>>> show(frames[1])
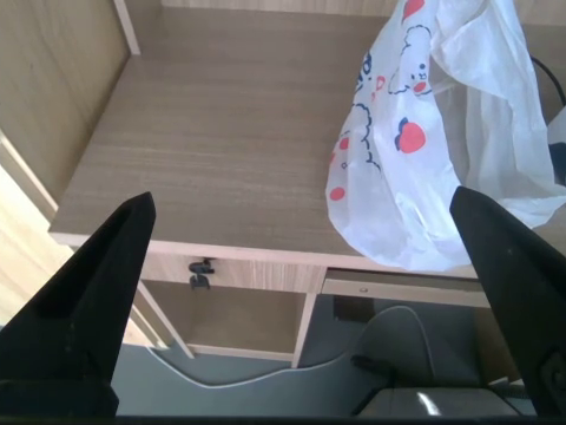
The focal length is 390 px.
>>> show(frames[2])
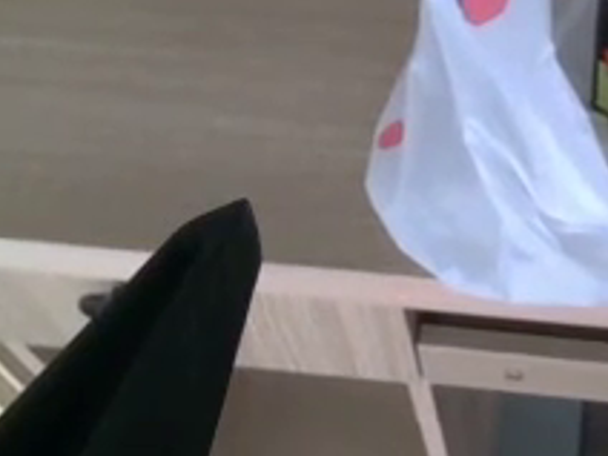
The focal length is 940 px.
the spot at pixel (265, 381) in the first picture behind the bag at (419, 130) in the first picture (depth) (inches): 26.4
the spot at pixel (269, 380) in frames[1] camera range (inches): 40.0
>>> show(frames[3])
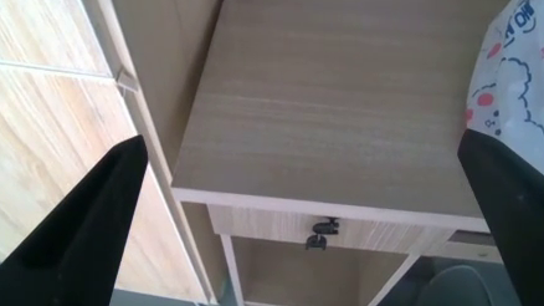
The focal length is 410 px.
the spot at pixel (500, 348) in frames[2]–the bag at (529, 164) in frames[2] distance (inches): 7.6
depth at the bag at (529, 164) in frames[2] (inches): 14.1
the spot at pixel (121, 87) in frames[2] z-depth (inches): 21.8
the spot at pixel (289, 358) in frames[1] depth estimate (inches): 39.3
